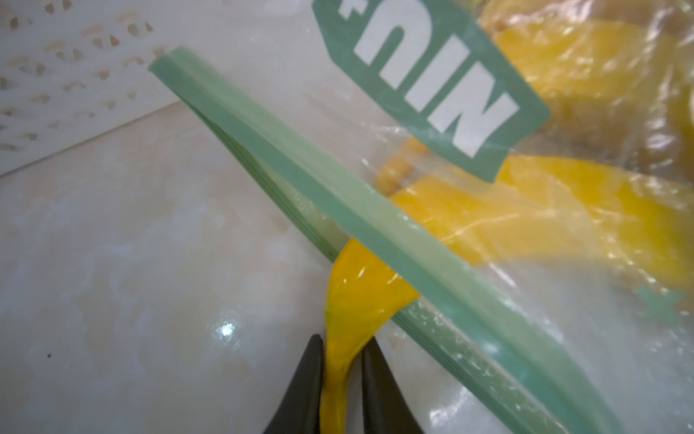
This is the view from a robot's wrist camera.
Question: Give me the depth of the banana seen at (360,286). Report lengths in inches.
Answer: ~3.2 inches.

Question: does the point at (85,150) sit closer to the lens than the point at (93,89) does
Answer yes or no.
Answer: No.

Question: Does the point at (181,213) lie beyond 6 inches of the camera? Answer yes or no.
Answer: No.

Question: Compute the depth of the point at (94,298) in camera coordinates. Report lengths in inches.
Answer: ~4.1 inches.

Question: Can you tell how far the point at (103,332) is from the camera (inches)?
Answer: ~4.0 inches.

